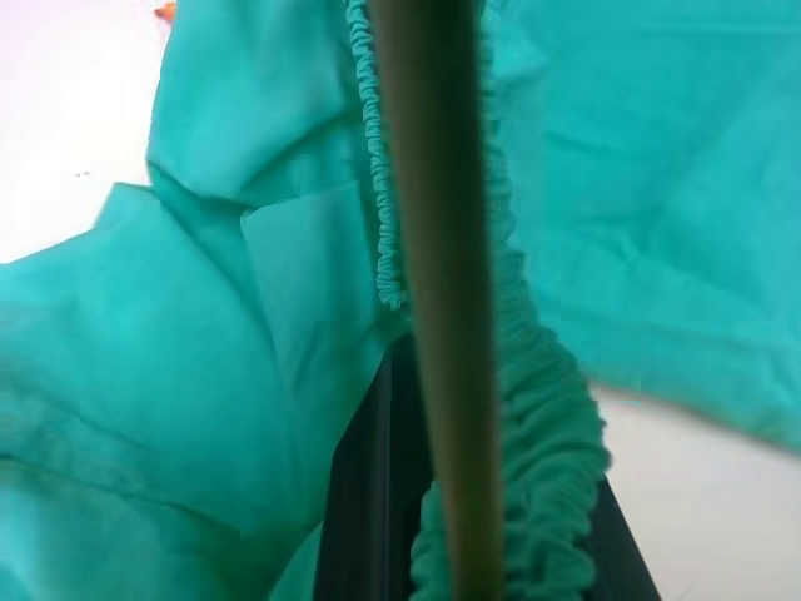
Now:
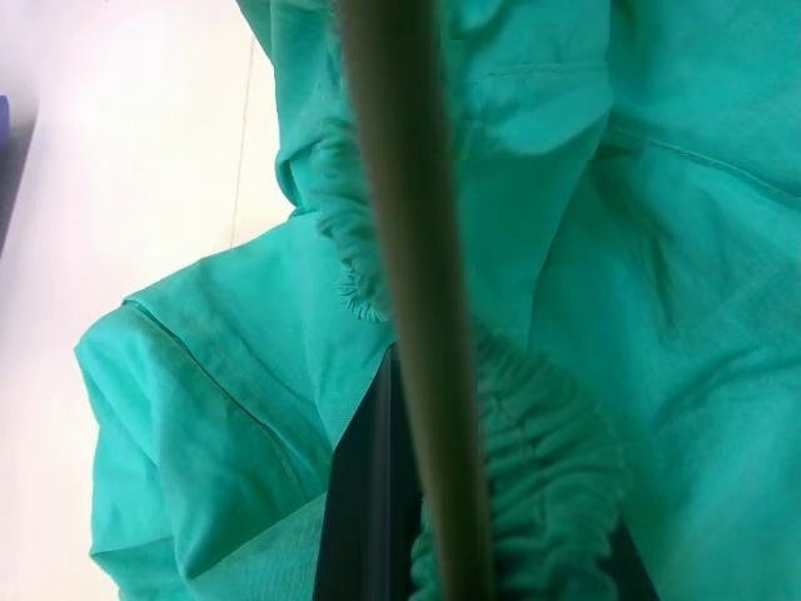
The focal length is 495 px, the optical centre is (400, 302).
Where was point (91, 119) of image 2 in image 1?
out of view
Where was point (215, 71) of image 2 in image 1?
out of view
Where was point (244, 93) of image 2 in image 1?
out of view
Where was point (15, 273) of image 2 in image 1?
out of view
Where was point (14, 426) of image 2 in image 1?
out of view
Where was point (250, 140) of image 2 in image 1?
out of view
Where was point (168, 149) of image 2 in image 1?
out of view
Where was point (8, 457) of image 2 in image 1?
out of view
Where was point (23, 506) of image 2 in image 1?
out of view
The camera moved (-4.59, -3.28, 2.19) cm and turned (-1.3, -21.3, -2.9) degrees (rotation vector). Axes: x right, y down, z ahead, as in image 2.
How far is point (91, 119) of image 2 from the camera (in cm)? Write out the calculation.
Match in image 1: out of view, so can't triangulate
Depth ~ 30.9 cm
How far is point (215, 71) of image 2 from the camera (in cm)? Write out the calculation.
Match in image 1: out of view, so can't triangulate
Depth ~ 26.3 cm
